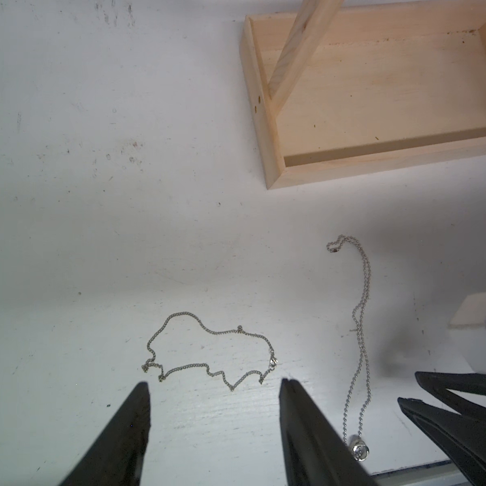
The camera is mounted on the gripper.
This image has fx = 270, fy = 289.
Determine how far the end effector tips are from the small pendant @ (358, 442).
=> approx. 230mm
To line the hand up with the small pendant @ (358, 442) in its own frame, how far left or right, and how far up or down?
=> 125mm to the right, 176mm down
